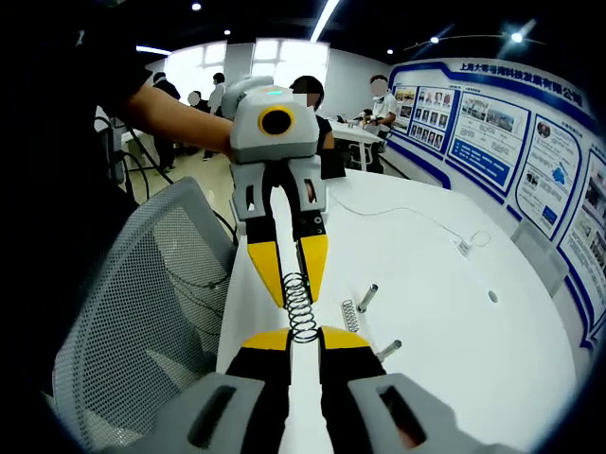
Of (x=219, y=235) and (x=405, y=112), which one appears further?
(x=405, y=112)

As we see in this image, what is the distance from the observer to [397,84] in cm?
315.5

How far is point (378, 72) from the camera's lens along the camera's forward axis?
10.812ft

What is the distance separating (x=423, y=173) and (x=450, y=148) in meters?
0.758

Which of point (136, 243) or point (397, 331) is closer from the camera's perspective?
point (136, 243)

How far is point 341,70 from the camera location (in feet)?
10.892

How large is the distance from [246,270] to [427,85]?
3939 mm

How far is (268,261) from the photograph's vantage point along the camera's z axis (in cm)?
15.6

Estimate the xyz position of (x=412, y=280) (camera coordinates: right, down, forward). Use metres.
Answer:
(0.212, 0.091, 0.355)

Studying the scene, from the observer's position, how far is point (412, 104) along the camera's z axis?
9.271ft

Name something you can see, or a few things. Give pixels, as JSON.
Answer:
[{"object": "grey mesh chair", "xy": [143, 285]}]

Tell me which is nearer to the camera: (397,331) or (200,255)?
(397,331)

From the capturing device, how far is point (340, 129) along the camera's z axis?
2120 millimetres

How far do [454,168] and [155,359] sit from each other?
3.151 m

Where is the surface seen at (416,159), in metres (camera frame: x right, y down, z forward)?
(1.960, -1.354, 3.014)

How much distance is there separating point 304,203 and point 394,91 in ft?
16.215

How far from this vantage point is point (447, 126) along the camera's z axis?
6.817ft

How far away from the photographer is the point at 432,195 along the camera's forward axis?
775 millimetres
